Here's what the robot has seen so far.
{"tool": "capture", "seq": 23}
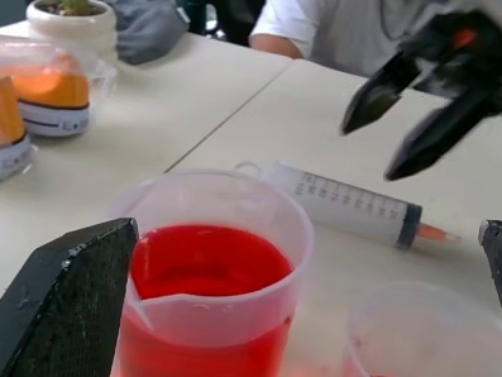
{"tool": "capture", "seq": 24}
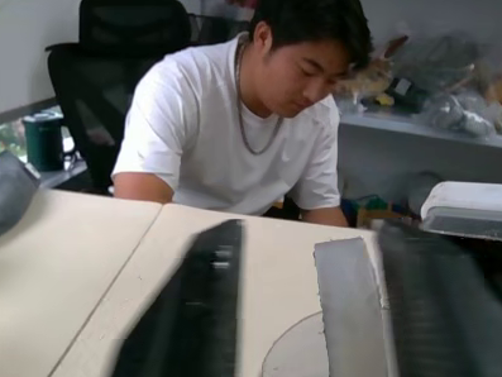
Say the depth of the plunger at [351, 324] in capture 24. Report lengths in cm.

9.2 centimetres from the camera.

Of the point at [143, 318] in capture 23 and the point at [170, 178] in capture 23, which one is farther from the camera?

The point at [170, 178] in capture 23 is farther.

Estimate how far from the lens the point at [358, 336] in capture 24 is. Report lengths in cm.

Its depth is about 9.1 centimetres.

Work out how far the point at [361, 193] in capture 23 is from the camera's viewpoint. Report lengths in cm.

It's roughly 38.6 centimetres from the lens.

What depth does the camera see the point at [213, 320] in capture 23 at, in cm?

19.2 centimetres.

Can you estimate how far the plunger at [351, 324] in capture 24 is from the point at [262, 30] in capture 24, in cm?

Looks like 83.2 centimetres.

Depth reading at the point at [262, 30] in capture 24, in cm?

Depth: 86.9 centimetres.

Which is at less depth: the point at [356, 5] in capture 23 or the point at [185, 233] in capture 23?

The point at [185, 233] in capture 23 is nearer.

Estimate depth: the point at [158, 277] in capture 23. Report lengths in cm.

Roughly 26.0 centimetres from the viewpoint.

